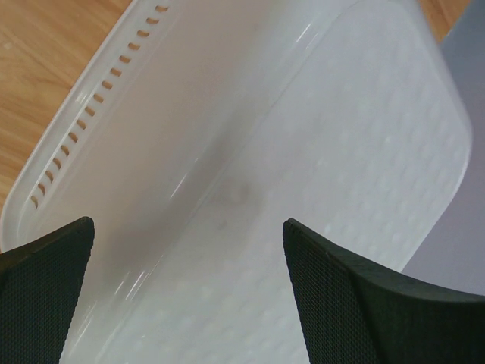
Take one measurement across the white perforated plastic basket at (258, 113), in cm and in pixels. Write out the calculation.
True size ~ 33.6 cm
Opposite edges: (17, 181), (460, 181)
Apparent size = 460 - 17 = 443 px
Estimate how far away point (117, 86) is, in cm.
25.3
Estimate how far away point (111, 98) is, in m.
0.254
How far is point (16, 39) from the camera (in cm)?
21.7
